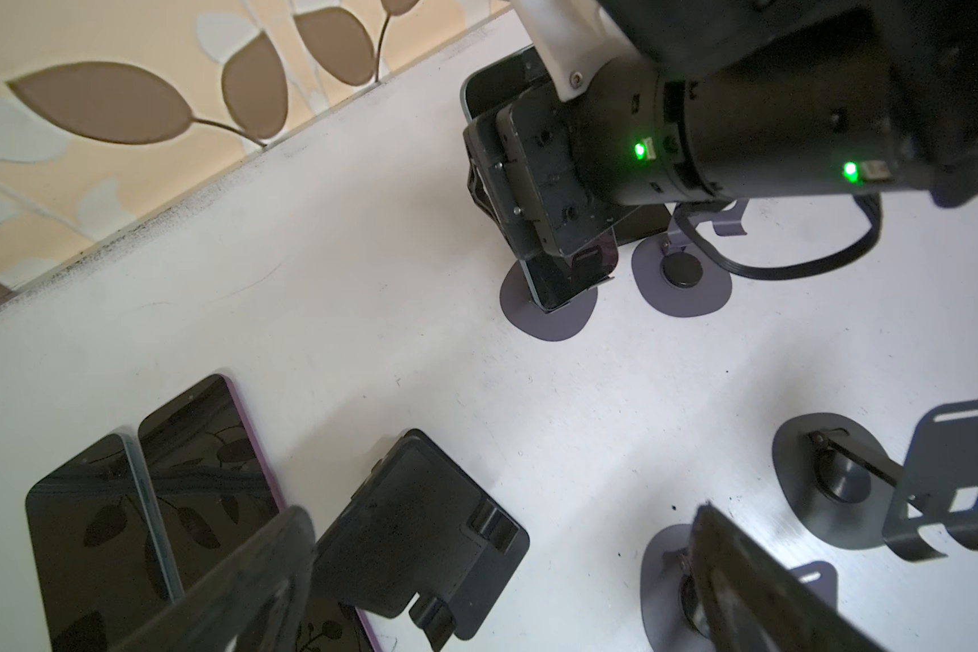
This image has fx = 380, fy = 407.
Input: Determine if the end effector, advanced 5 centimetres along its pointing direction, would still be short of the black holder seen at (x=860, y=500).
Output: Yes.
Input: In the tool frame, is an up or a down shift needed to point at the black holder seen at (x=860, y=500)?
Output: Down.
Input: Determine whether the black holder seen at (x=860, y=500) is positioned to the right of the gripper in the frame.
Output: Yes.
